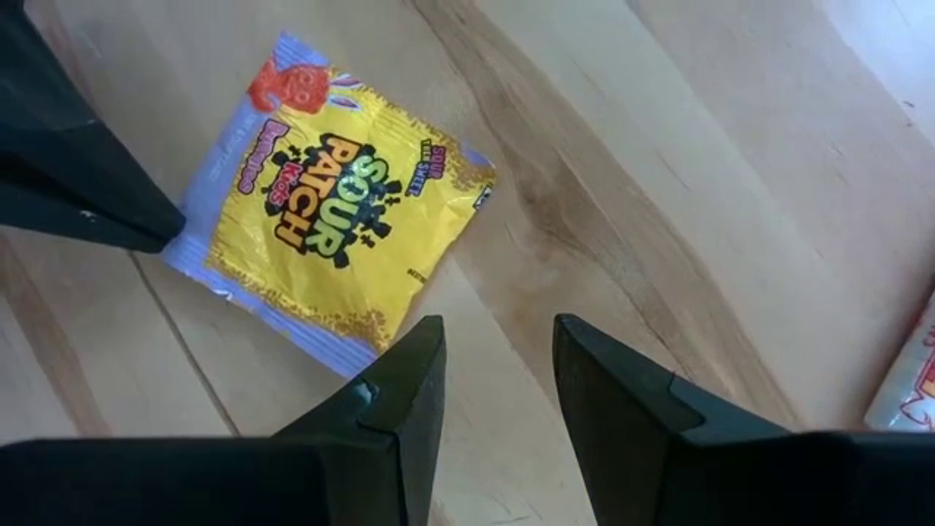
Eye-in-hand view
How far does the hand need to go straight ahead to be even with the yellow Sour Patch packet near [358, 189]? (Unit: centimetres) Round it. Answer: 4 centimetres.
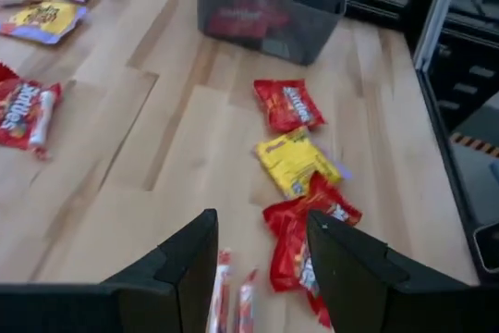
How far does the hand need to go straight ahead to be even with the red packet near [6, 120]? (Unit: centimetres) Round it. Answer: 17 centimetres.
